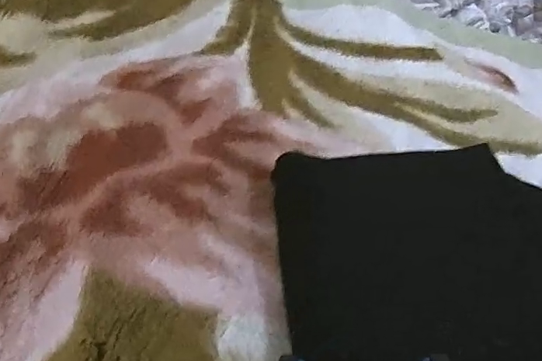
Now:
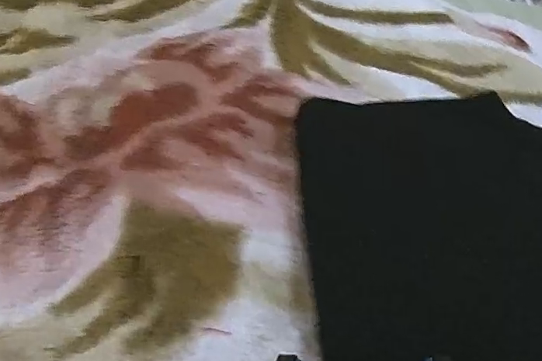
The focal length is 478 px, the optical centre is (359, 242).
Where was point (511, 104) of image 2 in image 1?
[500, 155]
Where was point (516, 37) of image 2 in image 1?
[503, 76]
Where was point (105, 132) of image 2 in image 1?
[62, 177]
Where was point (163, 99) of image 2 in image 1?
[128, 141]
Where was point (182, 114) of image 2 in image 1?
[149, 162]
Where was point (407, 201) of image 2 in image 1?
[398, 277]
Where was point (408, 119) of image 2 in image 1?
[398, 176]
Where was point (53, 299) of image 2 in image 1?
out of view
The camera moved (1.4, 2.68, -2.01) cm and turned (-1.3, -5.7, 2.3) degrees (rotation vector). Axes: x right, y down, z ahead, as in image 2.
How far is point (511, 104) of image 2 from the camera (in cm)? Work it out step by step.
Same point in image 1: (500, 155)
Lens distortion: too large to triangulate
Estimated depth ≈ 30.8 cm
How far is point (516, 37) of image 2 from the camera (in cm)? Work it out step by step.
Same point in image 1: (503, 76)
Lens distortion: too large to triangulate
Estimated depth ≈ 39.4 cm
